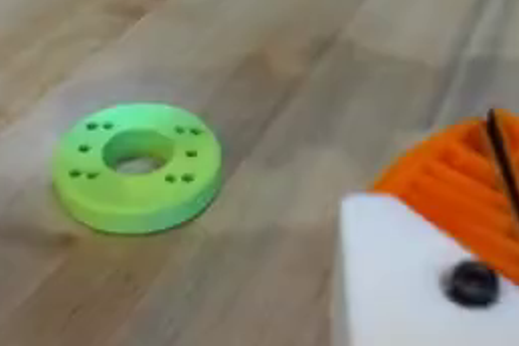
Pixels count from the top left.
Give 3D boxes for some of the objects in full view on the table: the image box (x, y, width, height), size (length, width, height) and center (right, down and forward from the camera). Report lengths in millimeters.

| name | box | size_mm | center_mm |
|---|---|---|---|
| green plastic ring | [52, 103, 169, 132] | [84, 80, 21] | [-65, 0, 400] |

